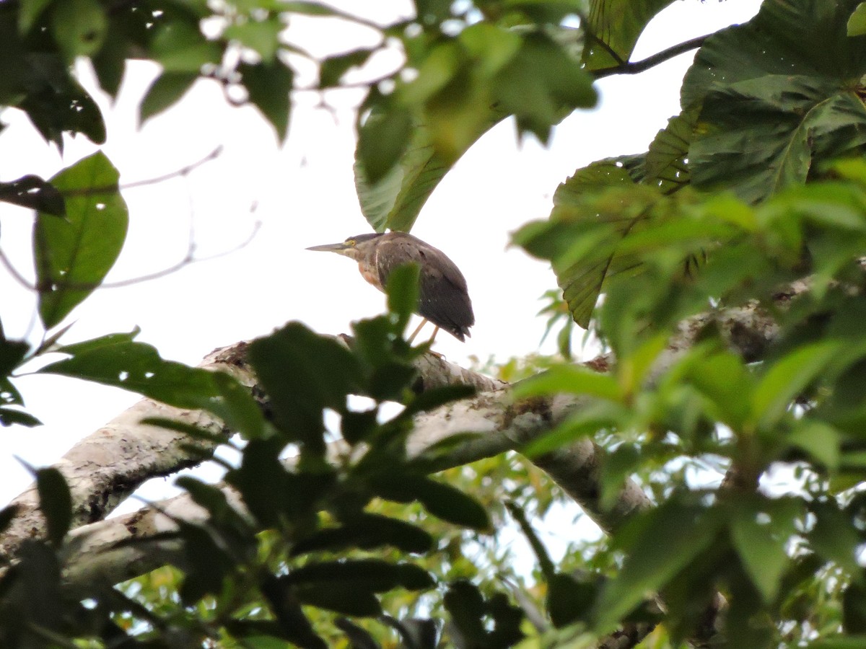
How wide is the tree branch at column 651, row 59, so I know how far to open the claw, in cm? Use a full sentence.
Side to side, the width of the tree branch at column 651, row 59 is about 1.5 cm.
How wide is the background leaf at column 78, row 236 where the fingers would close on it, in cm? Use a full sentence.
The breadth of the background leaf at column 78, row 236 is about 7.2 cm.
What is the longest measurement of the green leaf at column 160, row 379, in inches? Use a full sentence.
A ruler laid along the green leaf at column 160, row 379 would read about 6.6 in.
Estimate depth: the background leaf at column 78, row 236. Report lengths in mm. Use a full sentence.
In this image, the depth of the background leaf at column 78, row 236 is roughly 1213 mm.
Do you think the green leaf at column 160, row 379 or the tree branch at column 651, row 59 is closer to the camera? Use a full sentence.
Between the tree branch at column 651, row 59 and the green leaf at column 160, row 379, the nearer to the camera turns out to be the green leaf.
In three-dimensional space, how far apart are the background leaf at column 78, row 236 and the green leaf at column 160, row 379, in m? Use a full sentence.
The vector from the background leaf at column 78, row 236 to the green leaf at column 160, row 379 has a length of 0.153 m.
